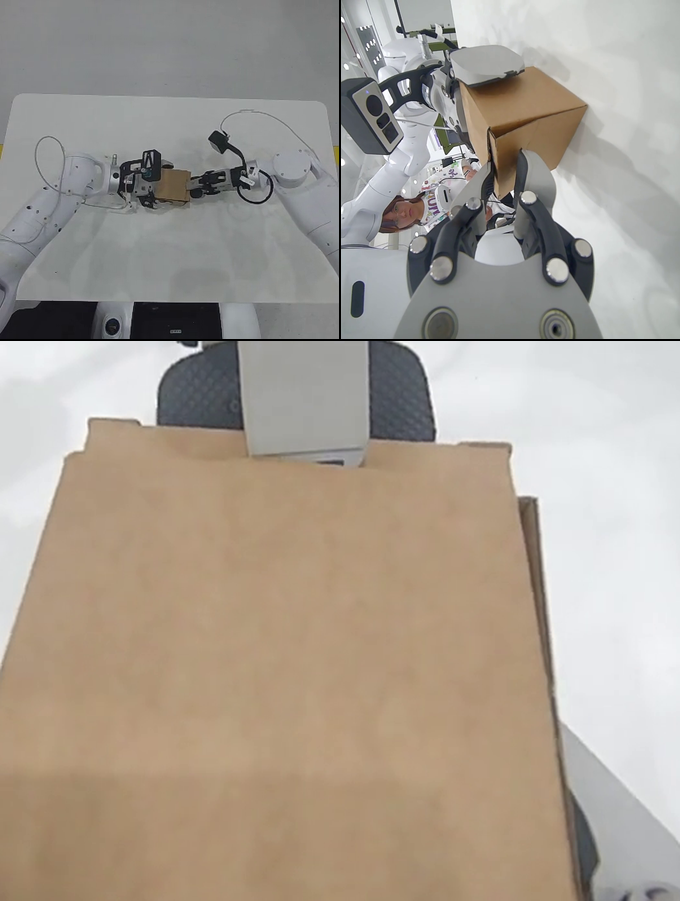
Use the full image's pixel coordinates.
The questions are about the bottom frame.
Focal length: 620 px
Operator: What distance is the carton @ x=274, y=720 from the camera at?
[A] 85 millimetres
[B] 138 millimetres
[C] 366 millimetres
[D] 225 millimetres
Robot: A
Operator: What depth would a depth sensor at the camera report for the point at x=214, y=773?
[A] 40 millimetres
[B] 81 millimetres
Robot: B
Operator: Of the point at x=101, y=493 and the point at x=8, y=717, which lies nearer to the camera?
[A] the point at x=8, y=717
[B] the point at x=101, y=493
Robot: A
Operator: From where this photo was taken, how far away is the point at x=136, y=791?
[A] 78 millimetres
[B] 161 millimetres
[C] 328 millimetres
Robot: A
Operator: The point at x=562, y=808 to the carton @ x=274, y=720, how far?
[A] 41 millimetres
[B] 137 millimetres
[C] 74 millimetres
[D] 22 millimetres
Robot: A
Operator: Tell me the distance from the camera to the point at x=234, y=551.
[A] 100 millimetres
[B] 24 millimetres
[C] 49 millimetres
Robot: A
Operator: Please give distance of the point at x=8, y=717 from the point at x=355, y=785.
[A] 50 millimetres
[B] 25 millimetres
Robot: A
